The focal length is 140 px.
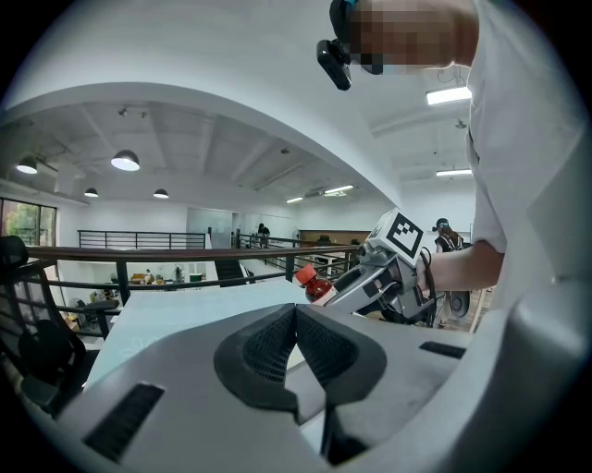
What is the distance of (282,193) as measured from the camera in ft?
20.780

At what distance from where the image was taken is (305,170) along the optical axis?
4.622 meters

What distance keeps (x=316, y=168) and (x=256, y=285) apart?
4.464m

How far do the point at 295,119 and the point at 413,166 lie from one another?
4276mm

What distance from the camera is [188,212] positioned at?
489.8cm

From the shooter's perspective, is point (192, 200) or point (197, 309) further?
point (192, 200)

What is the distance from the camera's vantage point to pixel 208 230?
5359mm

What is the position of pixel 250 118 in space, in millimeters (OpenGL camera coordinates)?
(-410, 1063, -1012)

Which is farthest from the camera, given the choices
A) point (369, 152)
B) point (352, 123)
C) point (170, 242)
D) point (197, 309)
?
point (170, 242)

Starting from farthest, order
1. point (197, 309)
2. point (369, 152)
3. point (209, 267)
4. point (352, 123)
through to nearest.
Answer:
1. point (209, 267)
2. point (369, 152)
3. point (352, 123)
4. point (197, 309)

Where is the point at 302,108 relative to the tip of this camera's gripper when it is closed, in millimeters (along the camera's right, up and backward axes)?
(75, 1487, -1135)

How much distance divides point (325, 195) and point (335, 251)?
428.5 centimetres

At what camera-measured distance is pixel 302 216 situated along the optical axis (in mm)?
6645

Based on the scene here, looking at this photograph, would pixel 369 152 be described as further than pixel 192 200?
No

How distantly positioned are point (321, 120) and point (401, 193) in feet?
14.234

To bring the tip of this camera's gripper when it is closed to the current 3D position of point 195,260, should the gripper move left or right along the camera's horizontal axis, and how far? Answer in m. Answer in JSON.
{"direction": "left", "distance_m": 0.659}

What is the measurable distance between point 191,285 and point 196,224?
5.562m

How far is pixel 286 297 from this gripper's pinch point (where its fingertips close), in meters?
0.742

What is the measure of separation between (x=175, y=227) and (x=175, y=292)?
19.372ft

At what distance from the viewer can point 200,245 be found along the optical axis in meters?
5.394

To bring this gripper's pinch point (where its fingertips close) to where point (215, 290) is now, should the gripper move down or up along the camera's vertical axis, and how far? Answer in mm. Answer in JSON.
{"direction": "down", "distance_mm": 283}

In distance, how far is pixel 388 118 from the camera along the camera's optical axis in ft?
6.620

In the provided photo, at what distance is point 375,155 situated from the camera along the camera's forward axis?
2.523 m

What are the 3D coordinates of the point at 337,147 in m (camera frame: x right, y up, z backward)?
(0.551, 1.176, -1.631)

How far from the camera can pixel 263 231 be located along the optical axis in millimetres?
5586

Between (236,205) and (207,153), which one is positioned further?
(236,205)

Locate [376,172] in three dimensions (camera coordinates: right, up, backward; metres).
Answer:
(1.709, 1.339, -2.546)
